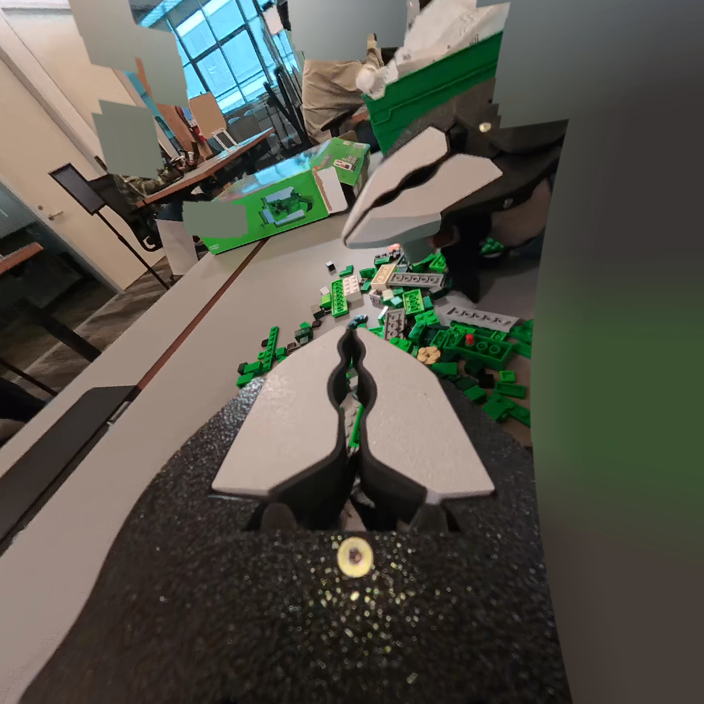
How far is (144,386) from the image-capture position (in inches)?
13.25

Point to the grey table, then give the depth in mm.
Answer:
(236, 297), 414 mm

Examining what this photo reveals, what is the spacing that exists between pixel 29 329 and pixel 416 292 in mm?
4334

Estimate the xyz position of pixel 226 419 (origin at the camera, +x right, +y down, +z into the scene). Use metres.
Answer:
(-0.034, 0.018, 0.081)

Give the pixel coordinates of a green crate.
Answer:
[430, 103]

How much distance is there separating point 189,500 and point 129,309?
3677mm

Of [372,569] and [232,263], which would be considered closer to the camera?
[372,569]

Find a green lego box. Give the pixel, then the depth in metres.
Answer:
(274, 205), 0.504 metres

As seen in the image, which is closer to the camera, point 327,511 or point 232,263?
point 327,511

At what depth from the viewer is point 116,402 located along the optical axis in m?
0.325

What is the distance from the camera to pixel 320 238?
1.493 feet

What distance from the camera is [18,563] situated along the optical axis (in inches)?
8.40

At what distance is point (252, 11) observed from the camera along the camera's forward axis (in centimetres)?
427.8

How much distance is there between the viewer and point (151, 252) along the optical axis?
12.762 ft

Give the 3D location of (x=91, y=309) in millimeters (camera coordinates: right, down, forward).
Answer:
(-2932, -477, 3328)

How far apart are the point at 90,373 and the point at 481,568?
1.721 ft

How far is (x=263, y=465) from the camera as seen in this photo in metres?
0.069

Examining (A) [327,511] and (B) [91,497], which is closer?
(A) [327,511]

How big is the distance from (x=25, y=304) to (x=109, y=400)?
1.662 meters

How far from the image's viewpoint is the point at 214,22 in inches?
169.33
